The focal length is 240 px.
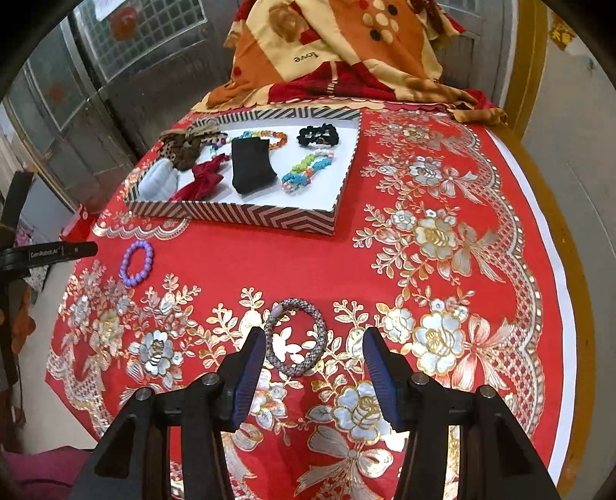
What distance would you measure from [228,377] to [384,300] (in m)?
0.150

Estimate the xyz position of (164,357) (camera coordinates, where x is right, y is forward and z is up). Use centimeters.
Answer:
(-14.5, 19.2, -8.4)

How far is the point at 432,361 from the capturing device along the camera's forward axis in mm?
164

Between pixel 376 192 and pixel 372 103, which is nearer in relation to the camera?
pixel 376 192

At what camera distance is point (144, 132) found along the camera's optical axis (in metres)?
0.820

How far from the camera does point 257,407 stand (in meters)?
0.166

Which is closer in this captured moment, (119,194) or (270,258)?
(270,258)

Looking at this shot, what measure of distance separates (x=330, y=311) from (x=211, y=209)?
16.5 centimetres

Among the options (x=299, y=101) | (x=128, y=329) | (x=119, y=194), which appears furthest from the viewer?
(x=299, y=101)

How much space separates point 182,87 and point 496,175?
104.9cm

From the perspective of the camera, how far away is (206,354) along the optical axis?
0.626ft

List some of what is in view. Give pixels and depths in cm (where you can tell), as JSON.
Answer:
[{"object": "black cloth pouch", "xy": [250, 165], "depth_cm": 26.2}, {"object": "shallow striped cardboard tray", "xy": [246, 217], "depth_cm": 23.7}, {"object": "grey woven bangle", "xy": [297, 339]}, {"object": "black scrunchie", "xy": [318, 135]}]

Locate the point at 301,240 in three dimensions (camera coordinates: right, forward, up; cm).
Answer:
(-0.9, 23.5, 3.3)

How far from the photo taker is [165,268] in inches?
9.53

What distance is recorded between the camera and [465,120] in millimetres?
324

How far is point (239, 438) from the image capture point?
15.3 centimetres

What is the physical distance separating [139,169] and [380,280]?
19.90 inches

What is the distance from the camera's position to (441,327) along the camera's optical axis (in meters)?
0.175
